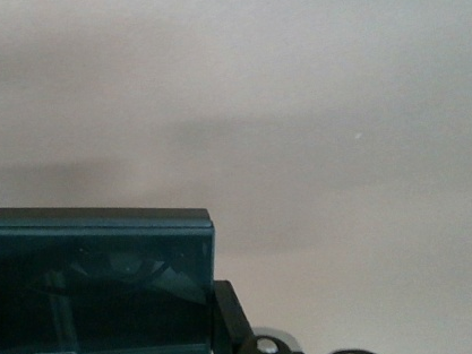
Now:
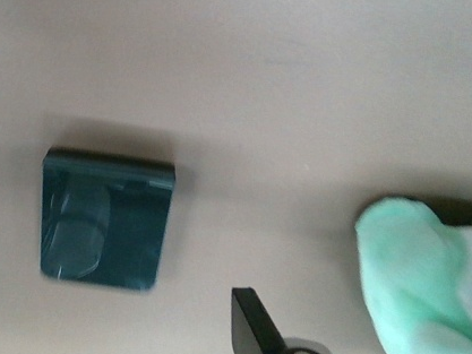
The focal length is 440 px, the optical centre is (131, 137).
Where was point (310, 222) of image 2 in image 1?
out of view
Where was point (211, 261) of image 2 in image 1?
out of view
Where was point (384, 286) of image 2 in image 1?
out of view
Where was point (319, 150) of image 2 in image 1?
out of view
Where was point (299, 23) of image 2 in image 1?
out of view
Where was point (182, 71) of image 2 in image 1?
out of view
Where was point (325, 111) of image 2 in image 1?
out of view
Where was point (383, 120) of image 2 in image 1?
out of view
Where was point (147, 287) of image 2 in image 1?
out of view
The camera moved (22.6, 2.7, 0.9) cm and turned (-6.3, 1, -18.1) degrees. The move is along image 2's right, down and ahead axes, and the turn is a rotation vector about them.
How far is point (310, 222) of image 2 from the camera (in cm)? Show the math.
Same point in image 1: out of view, so can't triangulate
Depth by eye ≈ 25.5 cm
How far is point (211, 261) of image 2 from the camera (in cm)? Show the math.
Same point in image 1: out of view, so can't triangulate
Depth by eye ≈ 27.3 cm
